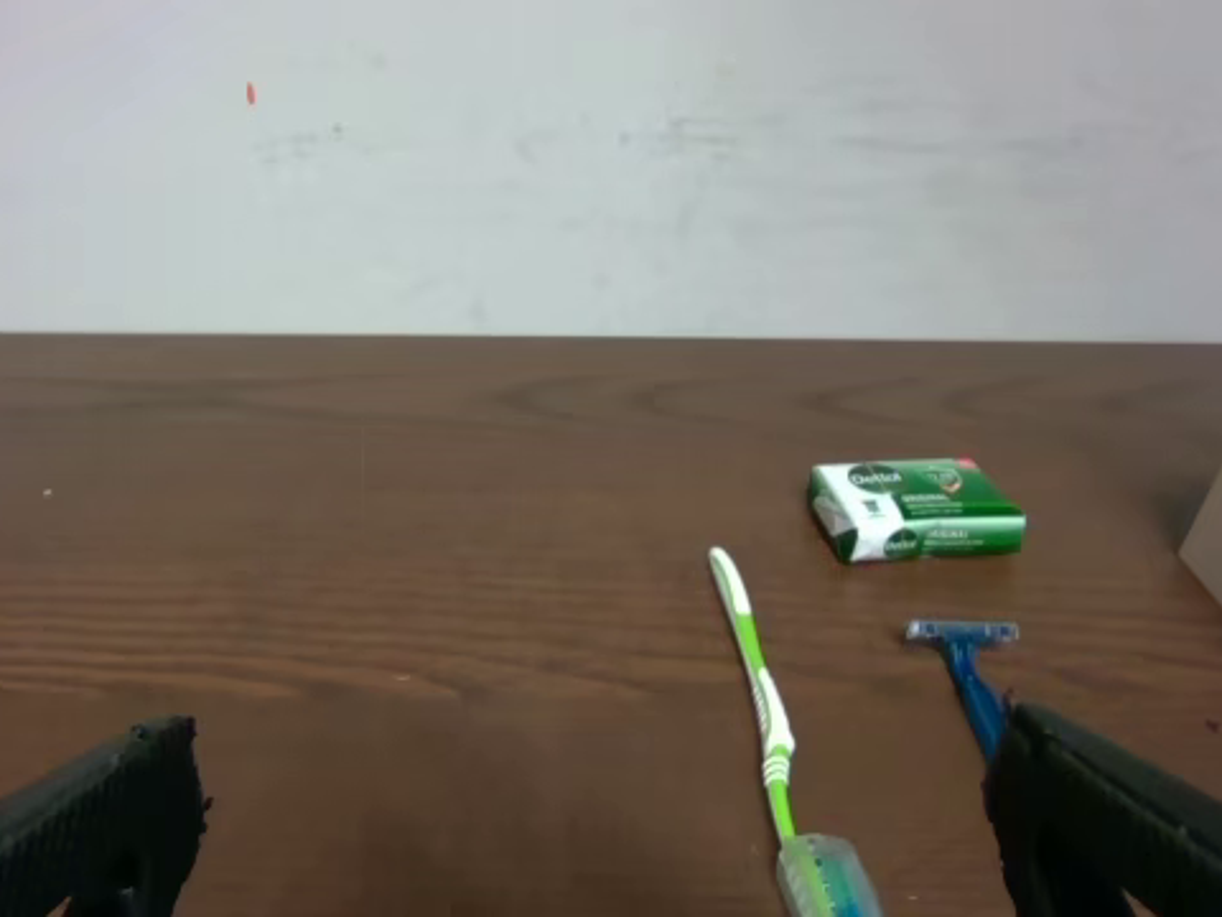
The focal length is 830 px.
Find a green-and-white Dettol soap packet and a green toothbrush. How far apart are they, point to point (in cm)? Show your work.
Green-and-white Dettol soap packet: pixel (920, 508), depth: about 38.5 cm
Green toothbrush: pixel (813, 874), depth: about 24.4 cm
Gap in the image plane: about 13.5 cm
Depth gap = 38.5 - 24.4 = 14.1 cm
Total distance = sqrt(gap in the image plane^2 + depth gap^2) = sqrt(13.5^2 + 14.1^2) = 19.5 cm
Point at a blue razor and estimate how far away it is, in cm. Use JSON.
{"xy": [961, 638], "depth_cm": 33.8}
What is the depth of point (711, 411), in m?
0.522
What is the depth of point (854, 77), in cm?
52.3
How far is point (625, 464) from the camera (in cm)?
46.6
